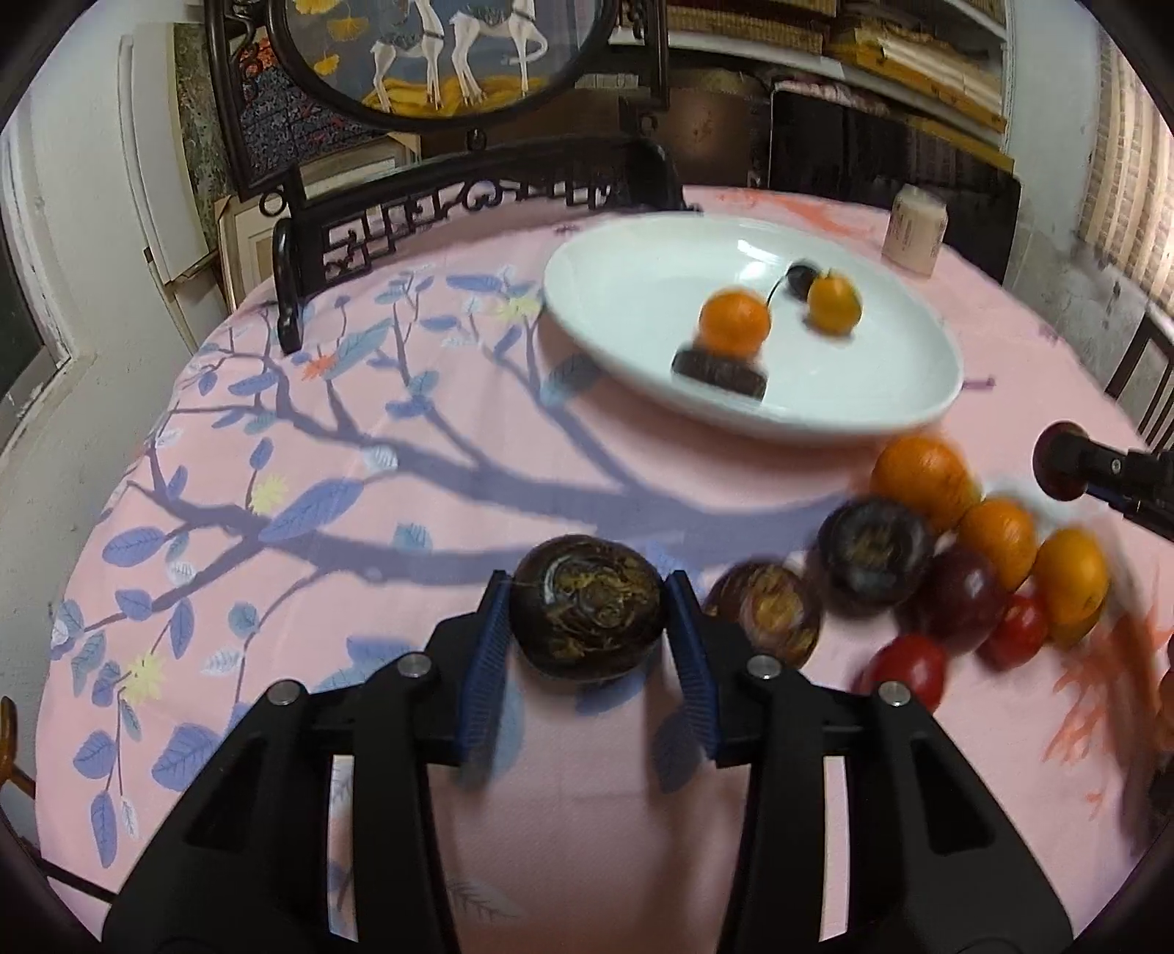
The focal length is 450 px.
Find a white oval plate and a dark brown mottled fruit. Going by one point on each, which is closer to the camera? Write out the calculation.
White oval plate: at (630, 293), depth ~ 27.5 cm
Dark brown mottled fruit: at (587, 613), depth ~ 10.4 cm
Depths: 10.4 < 27.5
Closer to the camera: dark brown mottled fruit
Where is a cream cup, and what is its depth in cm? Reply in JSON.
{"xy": [914, 229], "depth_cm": 32.4}
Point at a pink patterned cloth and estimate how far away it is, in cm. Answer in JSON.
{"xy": [366, 456], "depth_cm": 19.7}
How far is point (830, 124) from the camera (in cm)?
167.6
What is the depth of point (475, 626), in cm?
9.1
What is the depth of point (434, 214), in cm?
33.7
